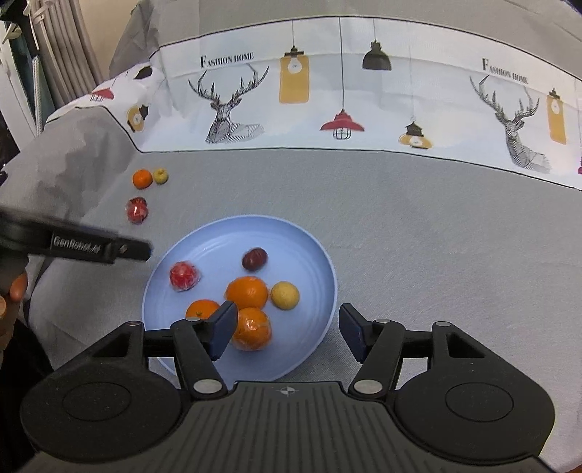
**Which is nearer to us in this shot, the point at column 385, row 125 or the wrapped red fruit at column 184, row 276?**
The wrapped red fruit at column 184, row 276

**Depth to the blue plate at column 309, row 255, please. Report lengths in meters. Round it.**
0.28 m

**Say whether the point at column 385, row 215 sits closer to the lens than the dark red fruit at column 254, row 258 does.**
No

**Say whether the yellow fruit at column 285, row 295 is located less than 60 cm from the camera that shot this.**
Yes

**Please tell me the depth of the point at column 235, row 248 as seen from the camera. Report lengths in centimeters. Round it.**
31 cm

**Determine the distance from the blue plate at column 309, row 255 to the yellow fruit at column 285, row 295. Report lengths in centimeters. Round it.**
6 cm

